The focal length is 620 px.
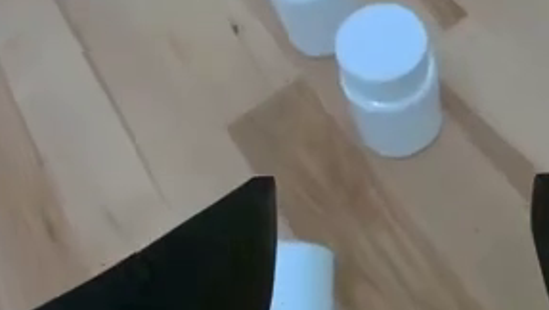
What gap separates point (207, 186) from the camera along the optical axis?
307 mm

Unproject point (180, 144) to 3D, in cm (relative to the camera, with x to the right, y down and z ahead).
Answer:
(-4.6, -0.6, 32.0)

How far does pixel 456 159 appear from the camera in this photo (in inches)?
10.88

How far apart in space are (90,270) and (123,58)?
11.6 cm

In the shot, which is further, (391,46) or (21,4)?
(21,4)

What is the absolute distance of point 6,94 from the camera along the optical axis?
36.4 centimetres

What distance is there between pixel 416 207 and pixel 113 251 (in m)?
0.14

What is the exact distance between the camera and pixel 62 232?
31.9cm

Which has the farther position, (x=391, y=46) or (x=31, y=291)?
(x=31, y=291)

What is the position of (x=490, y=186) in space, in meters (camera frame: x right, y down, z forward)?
(0.096, 0.014, 0.267)

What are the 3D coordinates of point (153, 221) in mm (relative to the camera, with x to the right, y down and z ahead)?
(-56, 30, 307)

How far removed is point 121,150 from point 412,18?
0.17 m

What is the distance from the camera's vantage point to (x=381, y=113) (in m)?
0.24

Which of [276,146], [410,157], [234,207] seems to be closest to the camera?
[234,207]

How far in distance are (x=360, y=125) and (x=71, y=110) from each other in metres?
0.16

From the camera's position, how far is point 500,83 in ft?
0.93

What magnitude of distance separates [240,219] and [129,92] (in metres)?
0.27

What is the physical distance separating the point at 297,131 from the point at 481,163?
0.09 m

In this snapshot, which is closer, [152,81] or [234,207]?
[234,207]

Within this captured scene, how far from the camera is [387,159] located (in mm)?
286

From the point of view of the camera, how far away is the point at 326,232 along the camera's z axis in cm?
28.1

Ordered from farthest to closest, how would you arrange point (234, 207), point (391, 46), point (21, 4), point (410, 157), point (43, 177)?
point (21, 4), point (43, 177), point (410, 157), point (391, 46), point (234, 207)

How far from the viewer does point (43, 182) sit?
333mm
